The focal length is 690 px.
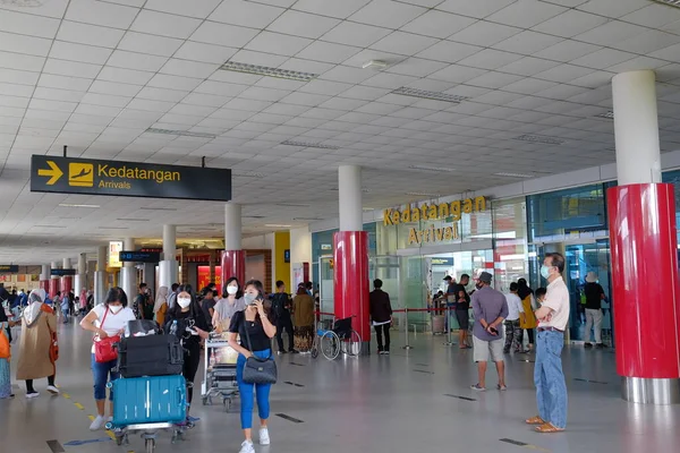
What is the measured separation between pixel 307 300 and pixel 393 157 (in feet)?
11.7

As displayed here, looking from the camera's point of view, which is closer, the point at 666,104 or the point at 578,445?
the point at 578,445

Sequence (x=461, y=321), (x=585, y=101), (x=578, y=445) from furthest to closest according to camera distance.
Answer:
(x=461, y=321)
(x=585, y=101)
(x=578, y=445)

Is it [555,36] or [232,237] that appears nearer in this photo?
[555,36]

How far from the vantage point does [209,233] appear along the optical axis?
104 feet

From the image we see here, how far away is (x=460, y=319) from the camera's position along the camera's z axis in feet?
52.4

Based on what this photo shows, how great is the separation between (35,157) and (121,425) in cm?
665

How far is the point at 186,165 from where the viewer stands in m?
12.9

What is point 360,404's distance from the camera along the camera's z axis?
8.35 metres

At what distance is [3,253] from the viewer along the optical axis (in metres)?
42.9

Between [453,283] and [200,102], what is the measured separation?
9509 millimetres

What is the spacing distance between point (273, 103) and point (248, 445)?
5369 mm

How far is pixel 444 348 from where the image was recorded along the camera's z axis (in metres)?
15.6

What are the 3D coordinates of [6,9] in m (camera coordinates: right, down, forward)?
(-3.02, -1.97, 6.29)

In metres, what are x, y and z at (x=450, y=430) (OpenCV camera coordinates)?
(1.08, 2.01, 6.81)

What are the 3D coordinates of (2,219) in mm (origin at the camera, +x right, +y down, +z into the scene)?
(-11228, -245, 23141)

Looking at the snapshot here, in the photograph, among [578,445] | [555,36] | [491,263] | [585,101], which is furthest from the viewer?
[491,263]

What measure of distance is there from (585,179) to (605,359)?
16.0 ft

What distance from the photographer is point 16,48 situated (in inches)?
287

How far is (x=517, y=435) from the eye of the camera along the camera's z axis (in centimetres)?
657

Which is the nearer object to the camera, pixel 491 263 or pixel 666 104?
pixel 666 104

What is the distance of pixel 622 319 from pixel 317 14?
522 centimetres

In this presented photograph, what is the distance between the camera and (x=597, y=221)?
15812mm
